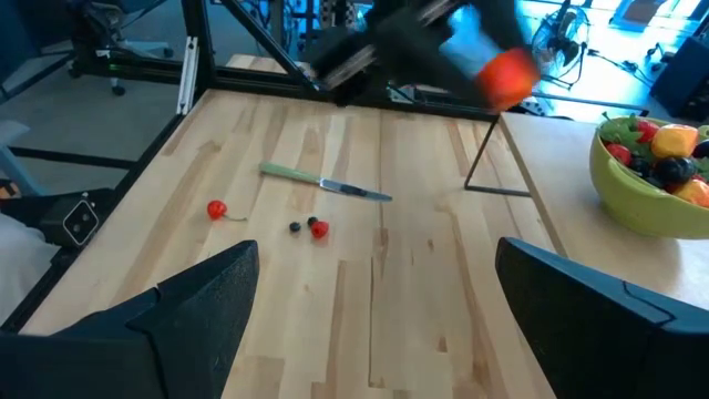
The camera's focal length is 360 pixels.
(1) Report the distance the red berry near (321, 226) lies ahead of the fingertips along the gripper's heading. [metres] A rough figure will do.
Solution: 0.35 m.
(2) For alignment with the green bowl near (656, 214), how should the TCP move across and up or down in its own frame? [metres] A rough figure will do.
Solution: Right 0.24 m / down 0.06 m.
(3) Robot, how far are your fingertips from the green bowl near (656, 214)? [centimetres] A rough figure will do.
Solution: 31 cm.
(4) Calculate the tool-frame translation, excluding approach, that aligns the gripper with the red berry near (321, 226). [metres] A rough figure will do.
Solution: Left 0.05 m / down 0.15 m.
